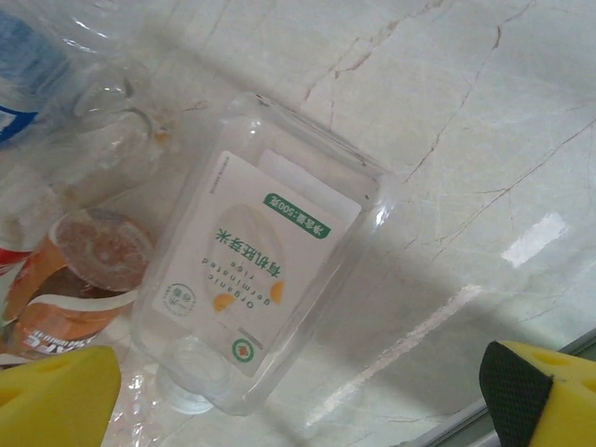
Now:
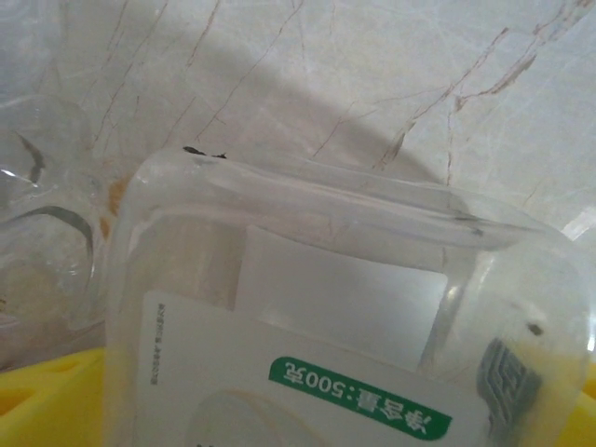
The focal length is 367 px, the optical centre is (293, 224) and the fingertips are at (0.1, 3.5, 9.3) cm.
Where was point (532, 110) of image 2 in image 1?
[370, 79]
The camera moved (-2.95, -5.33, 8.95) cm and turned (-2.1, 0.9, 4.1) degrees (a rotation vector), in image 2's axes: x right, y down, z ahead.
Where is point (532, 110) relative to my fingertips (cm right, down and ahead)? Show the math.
Same point in image 1: (370, 79)
Lens distortion: small
Corrected for the turn = (370, 79) rotated by (2.1, -0.9, -4.1) degrees = (354, 59)
Shift in x = 354 − 532 = -178 px
Pixels from centre = 354 − 293 = 61 px
Depth = (focal length × move right − pixels from centre × move ahead) ÷ shift = (367 × (-2.95) − 61 × 8.95) ÷ (-178) = (-1082.65 − 545.95) ÷ (-178) = -1628.6 ÷ (-178) = 9.1 cm
Right of the camera = (x − centre x) × depth ÷ focal length = (532 − 293) × 9.1 ÷ 367 = 5.9 cm
Down from the camera = (y − centre y) × depth ÷ focal length = (110 − 224) × 9.1 ÷ 367 = -2.8 cm
From the fingertips = (right, down, depth) − fingertips = (5.9, -2.8, 9.1) − (0.1, 3.5, 9.3) = (5.8, -6.3, -0.2) cm
Between the fingers? no
